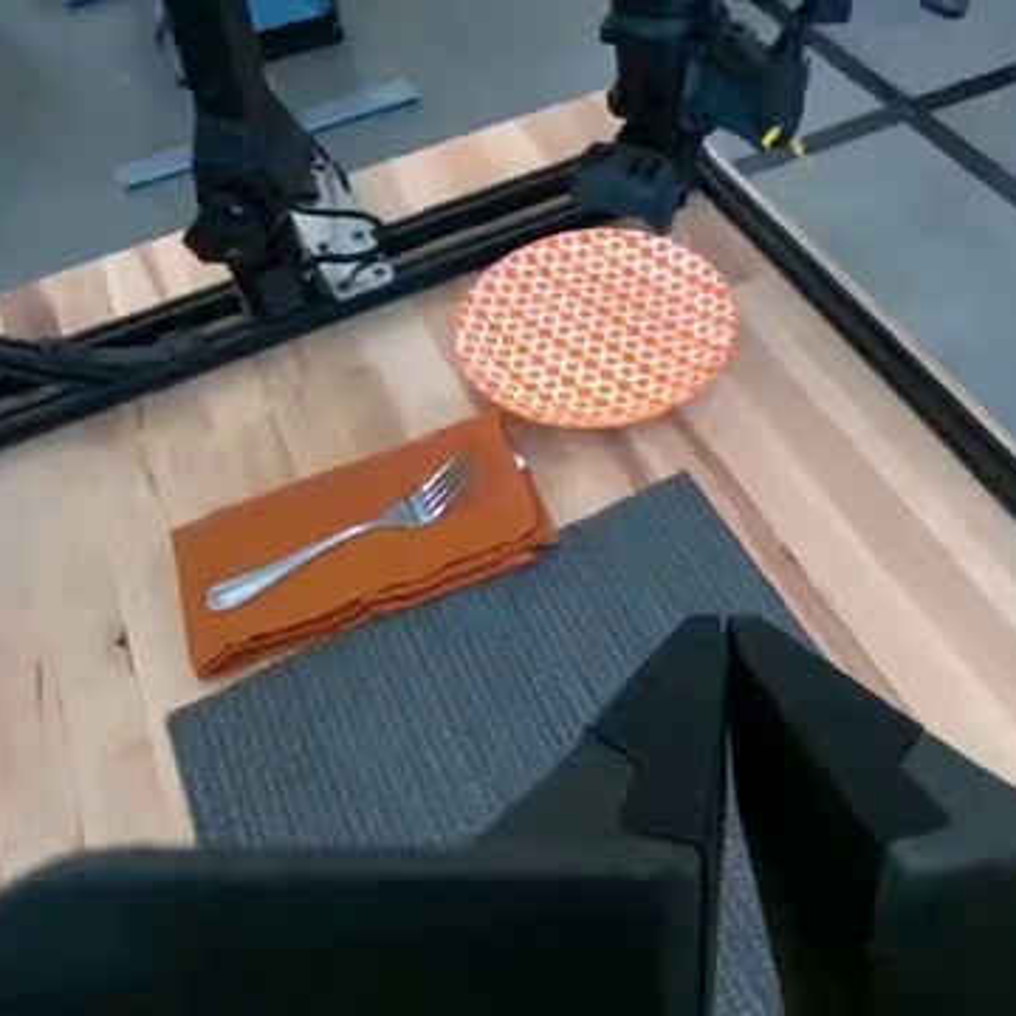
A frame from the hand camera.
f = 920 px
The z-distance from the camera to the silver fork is 60.6 cm.
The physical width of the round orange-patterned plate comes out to 21.0 cm.
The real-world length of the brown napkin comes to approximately 23.3 cm.
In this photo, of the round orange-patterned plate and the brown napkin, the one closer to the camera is the brown napkin.
